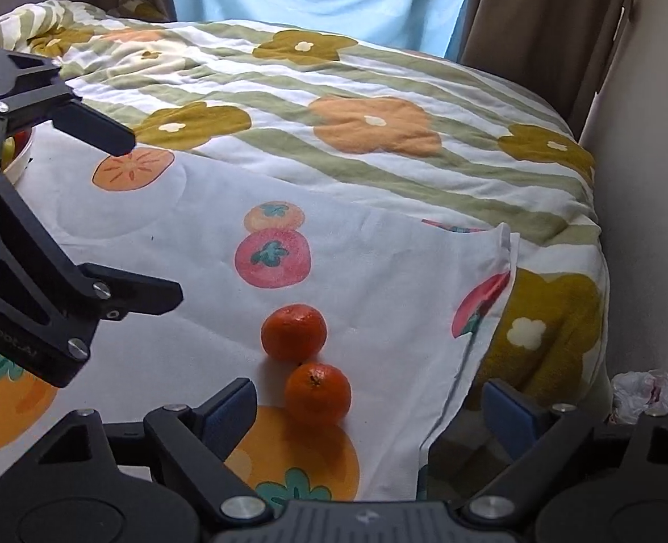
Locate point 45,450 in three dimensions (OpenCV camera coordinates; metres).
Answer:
(-0.058, 0.035, 0.064)

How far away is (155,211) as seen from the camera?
341mm

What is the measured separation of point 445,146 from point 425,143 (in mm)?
43

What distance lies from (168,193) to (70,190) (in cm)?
11.1

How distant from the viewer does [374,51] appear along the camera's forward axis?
1.098 m

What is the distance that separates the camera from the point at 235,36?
3.814 ft

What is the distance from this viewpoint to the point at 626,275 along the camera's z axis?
0.791 m

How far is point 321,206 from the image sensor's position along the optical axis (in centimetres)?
36.2

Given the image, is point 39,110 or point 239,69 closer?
point 39,110

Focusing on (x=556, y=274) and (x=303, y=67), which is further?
(x=303, y=67)

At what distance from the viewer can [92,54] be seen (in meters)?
1.024

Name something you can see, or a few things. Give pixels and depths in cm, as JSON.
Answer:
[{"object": "crumpled bag", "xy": [641, 393], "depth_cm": 54.7}, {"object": "striped flowered quilt", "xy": [360, 104], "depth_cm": 88.9}, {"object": "fruit bowl", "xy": [21, 153], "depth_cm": 33.6}]

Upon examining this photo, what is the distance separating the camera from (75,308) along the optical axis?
0.401 feet

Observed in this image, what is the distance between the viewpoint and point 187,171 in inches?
15.04

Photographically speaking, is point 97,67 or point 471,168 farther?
point 97,67

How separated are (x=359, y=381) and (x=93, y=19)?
5.615ft

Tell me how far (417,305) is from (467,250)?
73mm

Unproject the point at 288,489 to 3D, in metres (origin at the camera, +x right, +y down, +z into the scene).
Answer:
(-0.026, 0.115, 0.203)
